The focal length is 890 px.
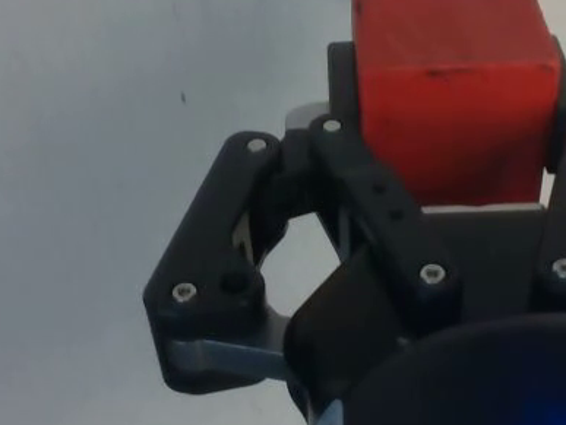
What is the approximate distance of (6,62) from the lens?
0.387 m

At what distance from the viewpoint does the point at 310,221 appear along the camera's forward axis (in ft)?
1.474

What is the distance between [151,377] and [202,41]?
21.3cm

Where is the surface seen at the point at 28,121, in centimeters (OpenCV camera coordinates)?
(-11.3, -4.0, 40.5)

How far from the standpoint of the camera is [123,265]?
1.505 ft

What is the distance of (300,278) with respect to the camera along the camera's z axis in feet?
1.548

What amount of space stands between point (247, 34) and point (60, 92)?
86mm

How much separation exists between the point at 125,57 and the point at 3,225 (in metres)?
0.111

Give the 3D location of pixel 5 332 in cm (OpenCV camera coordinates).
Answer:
(-14.6, 6.3, 48.2)

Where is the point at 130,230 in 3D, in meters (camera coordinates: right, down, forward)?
(-0.075, 0.009, 0.445)

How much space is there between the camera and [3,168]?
0.419 metres

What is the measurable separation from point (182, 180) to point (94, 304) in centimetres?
9.3

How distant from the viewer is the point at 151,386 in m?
0.516

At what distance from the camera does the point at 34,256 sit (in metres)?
0.452

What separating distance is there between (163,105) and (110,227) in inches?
2.94

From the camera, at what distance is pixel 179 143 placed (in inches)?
16.40

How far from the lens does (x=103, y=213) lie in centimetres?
43.8

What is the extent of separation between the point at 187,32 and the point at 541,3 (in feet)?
0.507
